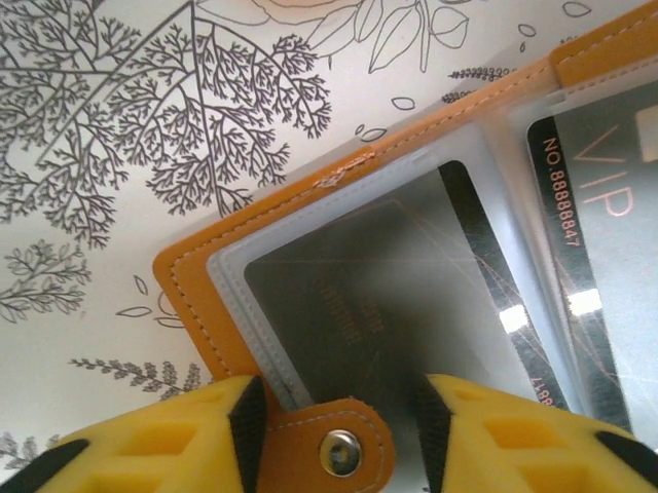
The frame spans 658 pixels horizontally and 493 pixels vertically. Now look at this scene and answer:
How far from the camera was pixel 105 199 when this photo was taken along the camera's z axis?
91mm

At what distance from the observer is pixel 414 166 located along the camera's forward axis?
0.09m

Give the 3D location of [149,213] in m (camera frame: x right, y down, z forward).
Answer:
(-0.042, -0.008, 0.092)

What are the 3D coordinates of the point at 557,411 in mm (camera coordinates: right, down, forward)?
(40, 29, 70)

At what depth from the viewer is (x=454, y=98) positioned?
0.10m

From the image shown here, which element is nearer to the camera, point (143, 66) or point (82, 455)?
point (82, 455)

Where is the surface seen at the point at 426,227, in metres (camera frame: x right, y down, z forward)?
(0.021, -0.004, 0.088)

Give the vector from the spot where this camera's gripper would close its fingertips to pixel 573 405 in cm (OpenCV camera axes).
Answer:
(5.7, 0.4, 0.3)

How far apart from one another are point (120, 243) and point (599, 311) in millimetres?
112

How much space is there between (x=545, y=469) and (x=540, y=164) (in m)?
0.06

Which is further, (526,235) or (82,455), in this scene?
(526,235)

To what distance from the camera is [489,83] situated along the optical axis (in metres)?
0.10

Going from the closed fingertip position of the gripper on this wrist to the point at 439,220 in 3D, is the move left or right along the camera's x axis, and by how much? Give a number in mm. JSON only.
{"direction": "right", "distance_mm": 22}

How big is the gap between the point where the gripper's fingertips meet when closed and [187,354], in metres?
0.04

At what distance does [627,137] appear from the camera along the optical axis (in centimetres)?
8.3

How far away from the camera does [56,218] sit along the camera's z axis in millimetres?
91

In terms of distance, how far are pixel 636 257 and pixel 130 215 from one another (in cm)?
11.4

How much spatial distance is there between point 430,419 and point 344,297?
1.21 inches

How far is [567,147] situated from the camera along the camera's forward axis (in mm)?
85

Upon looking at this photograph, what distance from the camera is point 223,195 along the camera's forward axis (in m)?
0.09

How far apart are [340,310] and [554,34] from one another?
84 millimetres

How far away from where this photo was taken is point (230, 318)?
0.09 m
